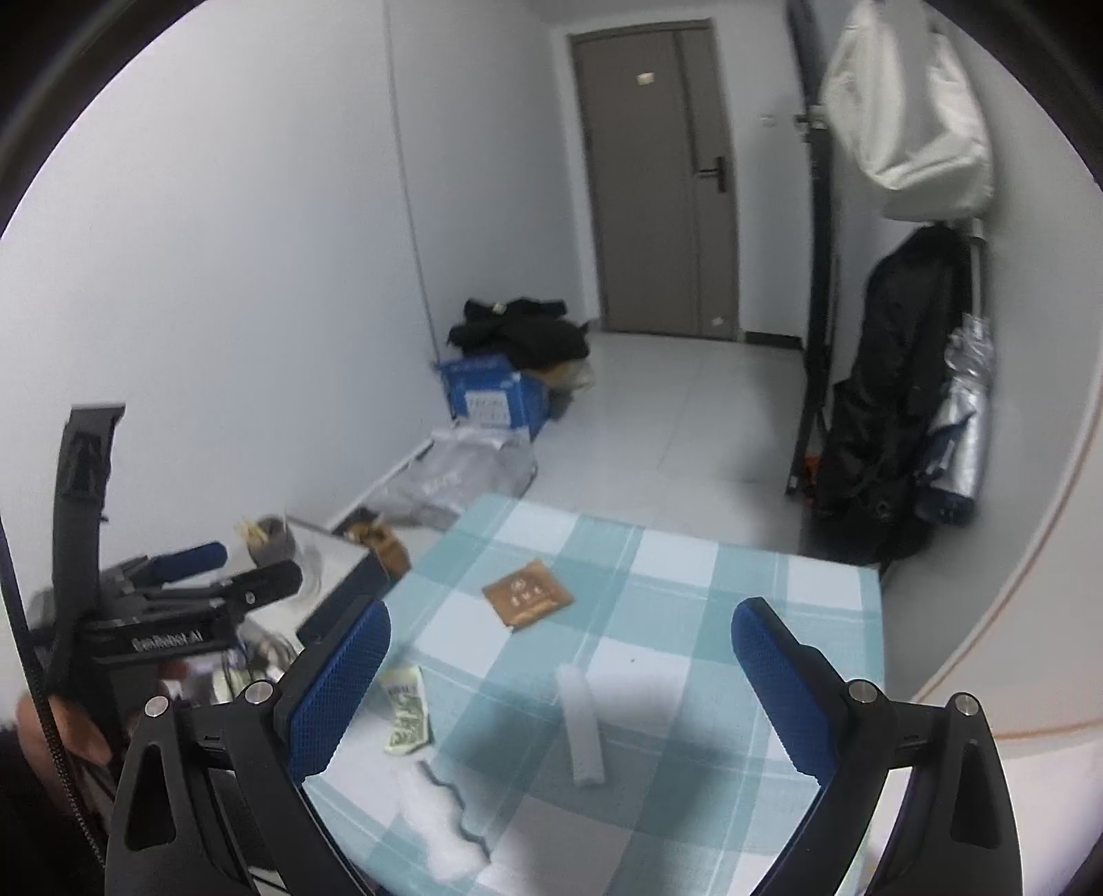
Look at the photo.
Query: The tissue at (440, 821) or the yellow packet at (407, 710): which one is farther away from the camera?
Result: the yellow packet
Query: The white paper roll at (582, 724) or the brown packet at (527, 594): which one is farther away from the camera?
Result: the brown packet
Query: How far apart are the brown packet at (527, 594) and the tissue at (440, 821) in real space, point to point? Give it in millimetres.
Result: 215 mm
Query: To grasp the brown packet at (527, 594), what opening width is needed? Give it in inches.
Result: 2.5 in
